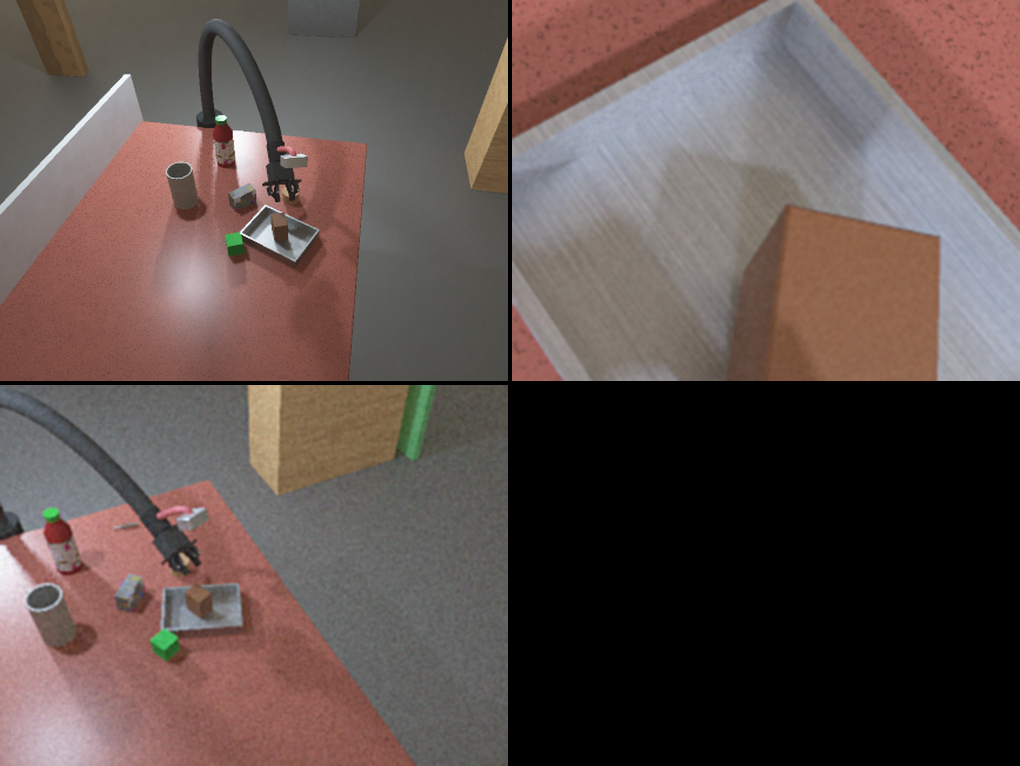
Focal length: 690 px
<question>What distance separates the tray at (663, 286) from the camera?
A: 4.5in
B: 11.5in
C: 7.2in</question>
<answer>C: 7.2in</answer>
<question>Based on this photo, what's the distance between the block at (834, 340) and the spot at pixel (997, 325)?
A: 5.9in
B: 10.5in
C: 3.3in</question>
<answer>C: 3.3in</answer>
<question>distance from camera to the block at (834, 340)?
A: 5.2in
B: 10.3in</question>
<answer>A: 5.2in</answer>
